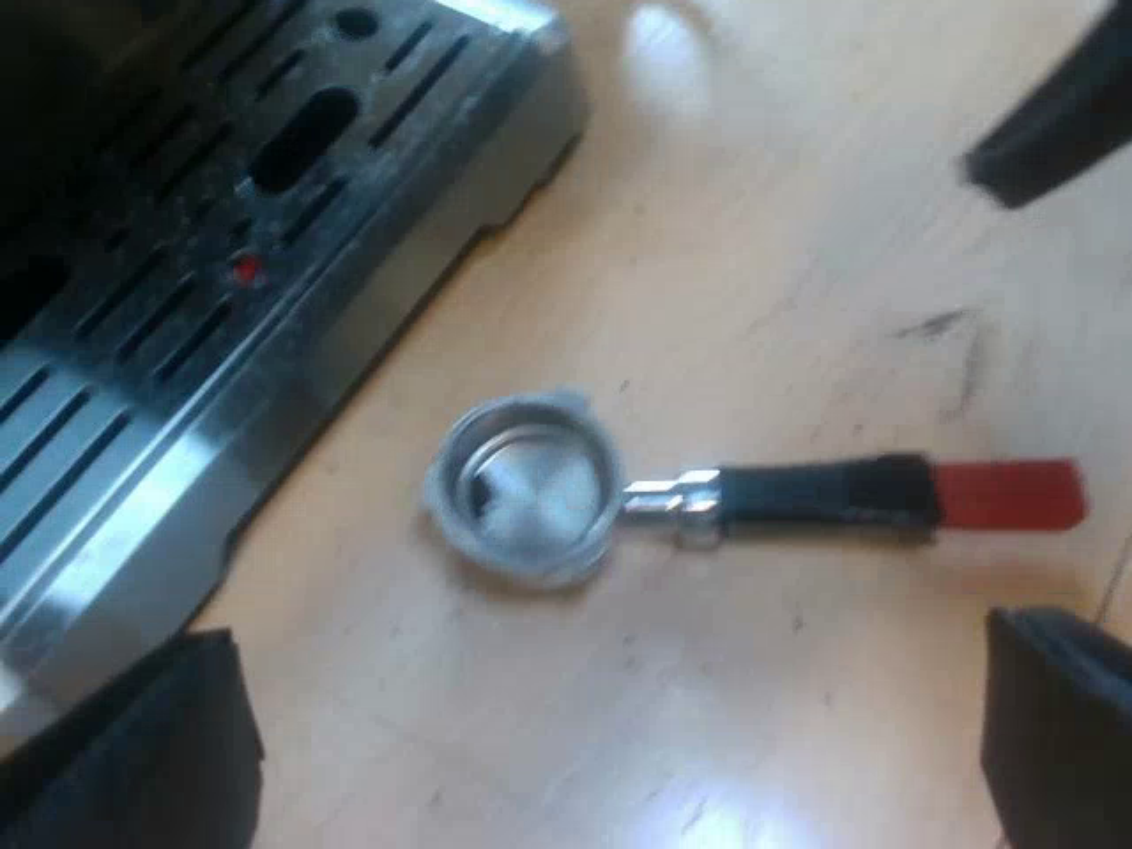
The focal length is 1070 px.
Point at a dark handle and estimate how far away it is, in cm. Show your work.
Location: (887, 490)
Opposite edges: (720, 492), (934, 492)
Span in pixels = 934 − 720 = 214 px
Real span ≈ 6.6 cm
Distance = focal length × real span / span in pixels = 1070 × 6.6 / 214 = 33.0 cm
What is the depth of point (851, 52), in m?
0.473
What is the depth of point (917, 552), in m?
0.363
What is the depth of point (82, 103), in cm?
37.3
